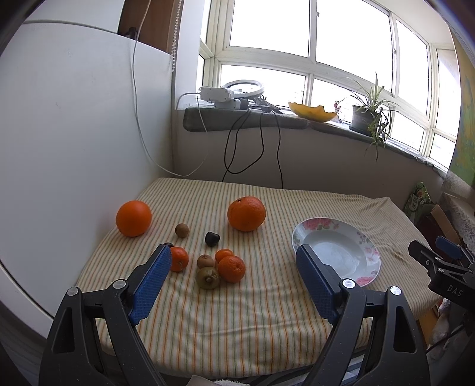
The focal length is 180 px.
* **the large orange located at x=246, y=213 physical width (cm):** 7
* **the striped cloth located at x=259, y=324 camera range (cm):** 18
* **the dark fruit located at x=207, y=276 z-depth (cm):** 22
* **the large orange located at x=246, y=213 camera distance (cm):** 32
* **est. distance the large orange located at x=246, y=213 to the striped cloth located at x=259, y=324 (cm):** 19
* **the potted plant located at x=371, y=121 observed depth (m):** 0.47
